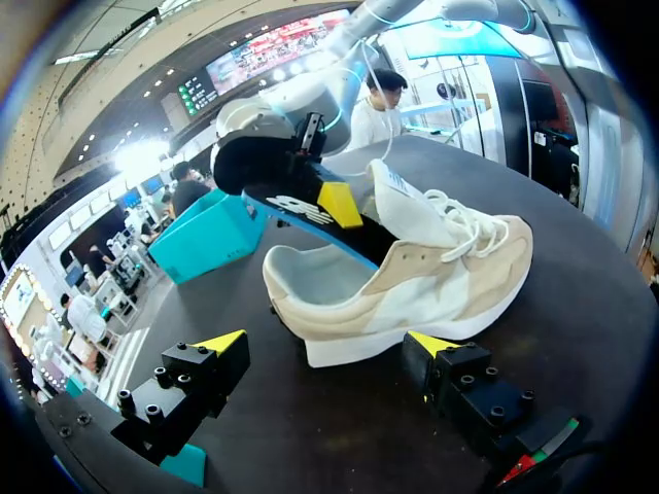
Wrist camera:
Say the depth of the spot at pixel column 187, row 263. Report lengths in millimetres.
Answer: Close to 480 mm.
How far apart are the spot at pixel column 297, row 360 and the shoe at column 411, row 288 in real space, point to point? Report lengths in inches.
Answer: That's roughly 6.1 in.
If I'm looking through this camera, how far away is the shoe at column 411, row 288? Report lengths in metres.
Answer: The shoe at column 411, row 288 sits about 0.146 m away.
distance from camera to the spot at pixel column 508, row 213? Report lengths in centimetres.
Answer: Depth: 26.0 cm.
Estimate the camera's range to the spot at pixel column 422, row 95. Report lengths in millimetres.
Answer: About 3475 mm.
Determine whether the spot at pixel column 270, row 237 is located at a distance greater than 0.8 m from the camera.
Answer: no
